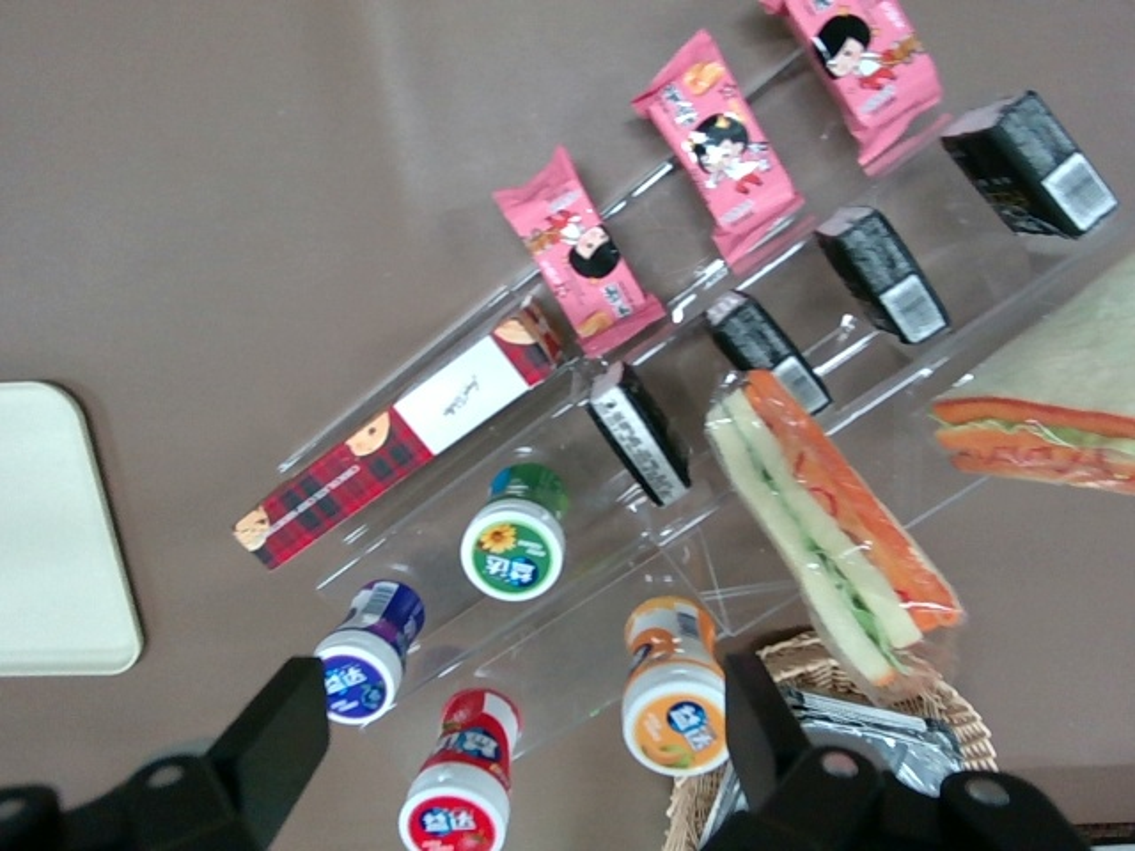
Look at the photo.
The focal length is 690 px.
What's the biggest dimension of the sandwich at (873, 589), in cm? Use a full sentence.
The longest side of the sandwich at (873, 589) is approximately 14.1 cm.
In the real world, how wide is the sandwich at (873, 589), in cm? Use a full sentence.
Edge to edge, the sandwich at (873, 589) spans 4.9 cm.
